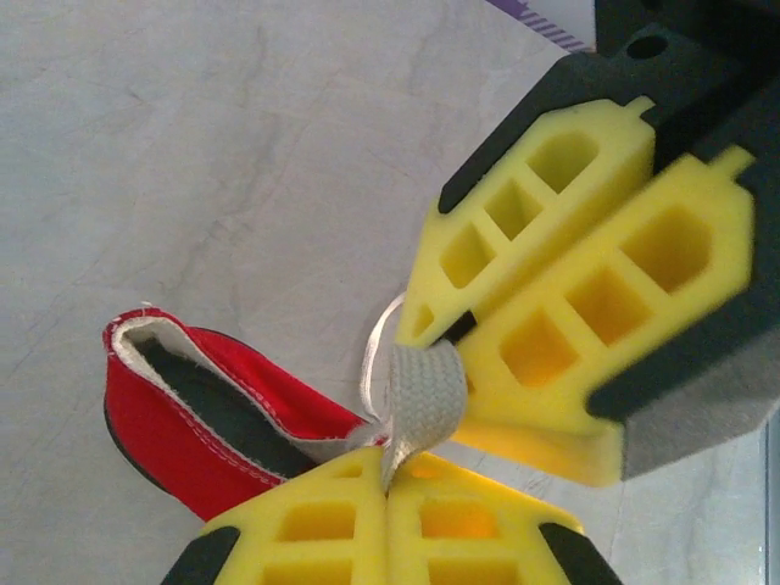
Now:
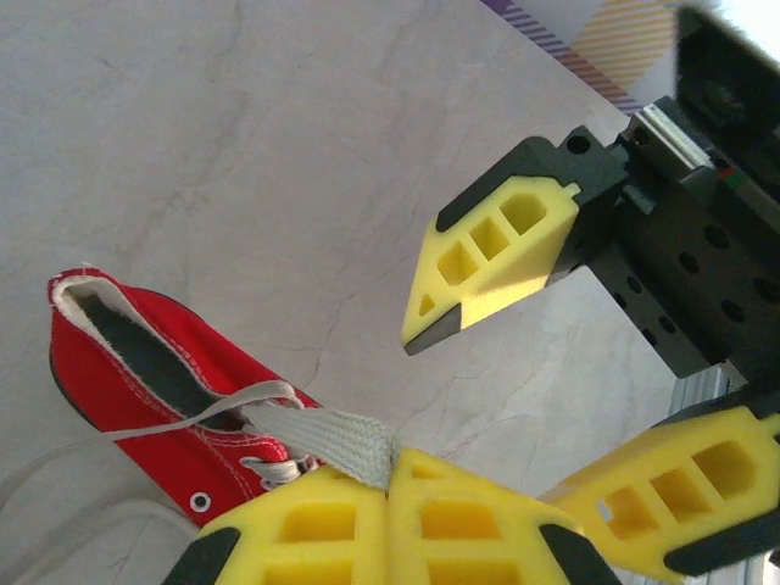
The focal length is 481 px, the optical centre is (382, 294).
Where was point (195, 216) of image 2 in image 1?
[240, 246]
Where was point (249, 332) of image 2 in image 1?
[309, 366]
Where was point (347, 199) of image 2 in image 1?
[394, 216]
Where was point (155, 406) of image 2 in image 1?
[232, 461]
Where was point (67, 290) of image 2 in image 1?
[125, 335]
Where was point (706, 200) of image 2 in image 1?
moved
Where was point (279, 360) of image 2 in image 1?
[345, 394]
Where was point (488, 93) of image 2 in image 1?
[519, 97]
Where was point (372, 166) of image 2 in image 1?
[414, 180]
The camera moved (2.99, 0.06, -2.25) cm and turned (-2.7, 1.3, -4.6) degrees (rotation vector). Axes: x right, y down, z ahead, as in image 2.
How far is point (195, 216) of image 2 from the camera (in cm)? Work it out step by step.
Match in image 1: (240, 246)
Lens distortion: small
Corrected for the turn = (240, 246) rotated by (2.7, -1.3, 4.6) degrees = (232, 211)
Parallax in x = 232 − 195 = 37 px
Pixels from centre = 232 − 382 = -150 px
Depth = (focal length × move right − pixels from centre × move ahead) / parallax = (481 × 2.99 − (-150) × (-2.25)) / 37 = (1438.19 − 337.5) / 37 = 1100.69 / 37 = 29.7 cm
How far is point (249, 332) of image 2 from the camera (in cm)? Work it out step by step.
Match in image 1: (309, 366)
Lens distortion: small
Corrected for the turn = (309, 366) rotated by (2.7, -1.3, 4.6) degrees = (294, 337)
Parallax in x = 294 − 249 = 45 px
Pixels from centre = 294 − 382 = -88 px
Depth = (focal length × move right − pixels from centre × move ahead) / parallax = (481 × 2.99 − (-88) × (-2.25)) / 45 = (1438.19 − 198) / 45 = 1240.19 / 45 = 27.6 cm
